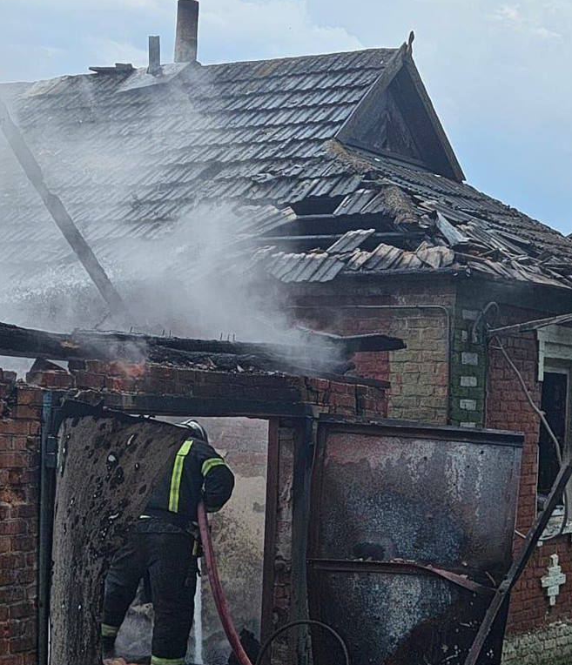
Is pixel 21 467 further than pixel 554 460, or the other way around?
pixel 554 460

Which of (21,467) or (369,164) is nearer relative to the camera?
(21,467)

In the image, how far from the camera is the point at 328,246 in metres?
10.0

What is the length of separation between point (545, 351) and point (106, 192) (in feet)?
16.4

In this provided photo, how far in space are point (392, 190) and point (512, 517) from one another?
3.87m

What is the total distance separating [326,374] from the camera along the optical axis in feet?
27.4

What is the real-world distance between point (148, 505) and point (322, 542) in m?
1.10

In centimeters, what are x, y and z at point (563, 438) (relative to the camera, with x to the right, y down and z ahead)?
(264, 100, 1108)

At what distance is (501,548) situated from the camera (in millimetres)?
7292

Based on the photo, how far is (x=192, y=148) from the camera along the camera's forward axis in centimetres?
1287

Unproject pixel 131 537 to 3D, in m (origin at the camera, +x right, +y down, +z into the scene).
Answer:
(-0.93, 1.23, 7.06)

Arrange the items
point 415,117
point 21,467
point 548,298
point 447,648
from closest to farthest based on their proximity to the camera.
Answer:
point 21,467 < point 447,648 < point 548,298 < point 415,117

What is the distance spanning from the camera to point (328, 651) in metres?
7.11

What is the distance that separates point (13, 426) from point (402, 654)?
2795mm

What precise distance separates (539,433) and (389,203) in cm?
253

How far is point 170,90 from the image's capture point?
14.8 meters

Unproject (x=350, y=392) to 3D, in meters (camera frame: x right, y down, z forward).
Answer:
(0.46, 0.43, 8.33)

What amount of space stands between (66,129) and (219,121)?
2542 mm

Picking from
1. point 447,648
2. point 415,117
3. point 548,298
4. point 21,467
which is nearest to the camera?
point 21,467

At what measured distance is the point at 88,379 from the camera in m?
6.33

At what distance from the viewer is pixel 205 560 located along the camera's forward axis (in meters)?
6.76

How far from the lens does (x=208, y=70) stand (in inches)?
591

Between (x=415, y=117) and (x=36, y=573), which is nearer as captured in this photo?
(x=36, y=573)
